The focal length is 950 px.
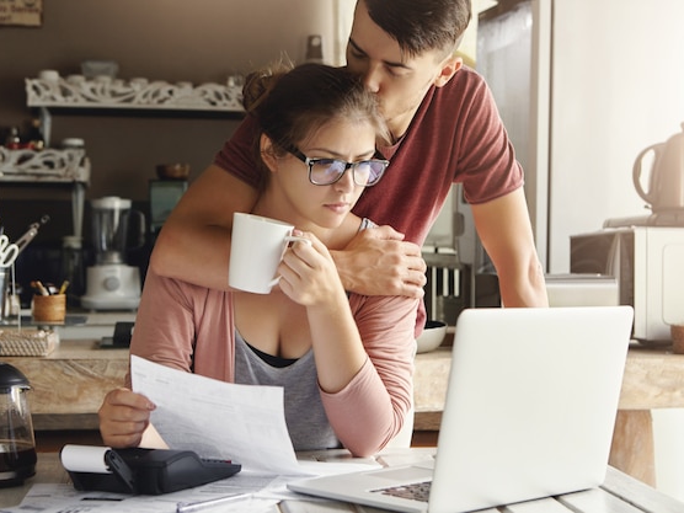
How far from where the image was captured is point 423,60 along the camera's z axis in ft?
4.49

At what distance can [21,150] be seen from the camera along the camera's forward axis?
12.1 feet

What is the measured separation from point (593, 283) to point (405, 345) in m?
1.17

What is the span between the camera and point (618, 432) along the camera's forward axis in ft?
7.53

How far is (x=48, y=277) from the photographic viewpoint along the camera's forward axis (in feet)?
12.8

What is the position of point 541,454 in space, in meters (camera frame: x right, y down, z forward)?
(0.22, 0.22, 1.05)

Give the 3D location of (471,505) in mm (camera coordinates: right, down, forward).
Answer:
(136, 261, 996)

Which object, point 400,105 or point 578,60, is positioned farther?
point 578,60

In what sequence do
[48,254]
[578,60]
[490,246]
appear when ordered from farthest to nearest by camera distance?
[48,254] > [578,60] > [490,246]

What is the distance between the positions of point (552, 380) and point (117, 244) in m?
3.02

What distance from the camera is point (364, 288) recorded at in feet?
4.47

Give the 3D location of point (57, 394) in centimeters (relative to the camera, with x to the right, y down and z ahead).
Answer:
(-60, 29, 201)

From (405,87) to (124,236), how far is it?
2.64 m

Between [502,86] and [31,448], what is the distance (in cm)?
259

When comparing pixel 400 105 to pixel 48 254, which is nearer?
pixel 400 105

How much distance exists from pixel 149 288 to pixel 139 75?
294cm

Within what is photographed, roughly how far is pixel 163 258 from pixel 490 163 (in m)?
0.64

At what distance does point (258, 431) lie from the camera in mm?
1096

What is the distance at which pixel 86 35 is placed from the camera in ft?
13.5

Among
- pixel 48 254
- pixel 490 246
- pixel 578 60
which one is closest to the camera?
pixel 490 246

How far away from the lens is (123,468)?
104cm

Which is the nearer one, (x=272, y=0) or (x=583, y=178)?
(x=583, y=178)

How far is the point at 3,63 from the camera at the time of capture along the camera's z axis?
4.07m
